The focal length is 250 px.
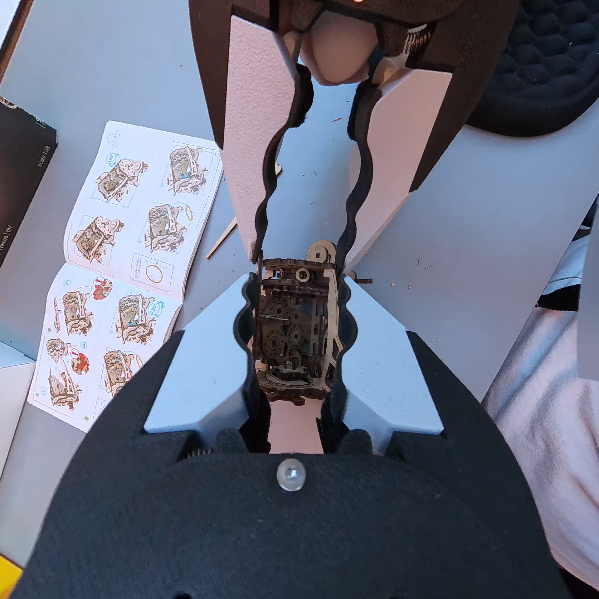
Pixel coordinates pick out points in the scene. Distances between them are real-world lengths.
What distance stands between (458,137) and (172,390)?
0.826 ft

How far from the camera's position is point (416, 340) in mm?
88

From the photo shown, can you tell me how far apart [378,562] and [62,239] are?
0.360m

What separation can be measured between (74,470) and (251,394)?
41mm

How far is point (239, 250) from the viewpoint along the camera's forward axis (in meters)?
0.226

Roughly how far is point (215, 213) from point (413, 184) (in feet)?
0.585

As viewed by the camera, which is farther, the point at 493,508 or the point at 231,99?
the point at 231,99

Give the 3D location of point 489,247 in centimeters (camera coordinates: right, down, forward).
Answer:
(14.2, -3.9, 18.8)

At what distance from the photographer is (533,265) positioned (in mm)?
182

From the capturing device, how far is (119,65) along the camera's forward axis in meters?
0.257

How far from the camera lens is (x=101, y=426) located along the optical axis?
0.206ft

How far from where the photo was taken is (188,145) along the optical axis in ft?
0.780

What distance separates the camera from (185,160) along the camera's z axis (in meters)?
0.238

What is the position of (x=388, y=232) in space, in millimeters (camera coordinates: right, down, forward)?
(72, -54, 202)

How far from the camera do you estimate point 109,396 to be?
0.790ft

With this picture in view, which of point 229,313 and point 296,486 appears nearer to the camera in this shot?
point 296,486

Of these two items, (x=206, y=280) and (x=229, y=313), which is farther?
(x=206, y=280)

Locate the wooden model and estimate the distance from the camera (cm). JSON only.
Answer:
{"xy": [296, 327], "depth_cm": 16.6}
